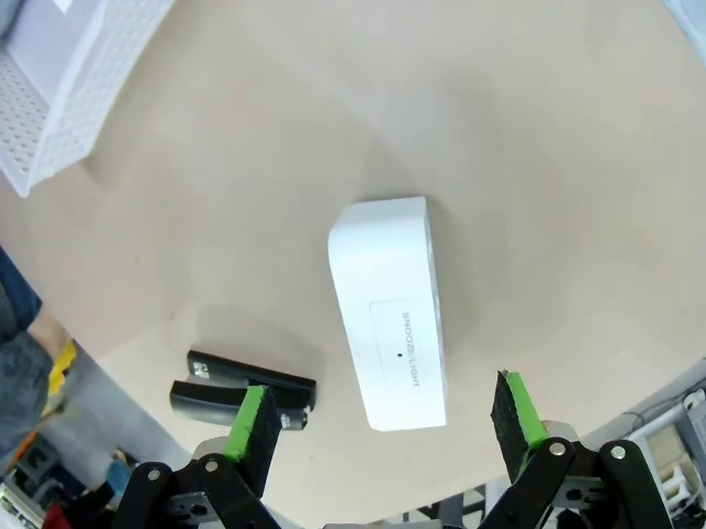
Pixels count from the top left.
Q: i need the depth for the point at <15, 285>
Report lengths in centimeters.
A: 38.0 cm
Q: Now find how far the point at <15, 285> is from the point at <576, 314>. Report lengths in centimeters.
A: 61.6 cm
Q: Estimate how far the point at <578, 410> lies from the point at <189, 405> in the physical scene. Report lengths in centimeters.
A: 32.0 cm
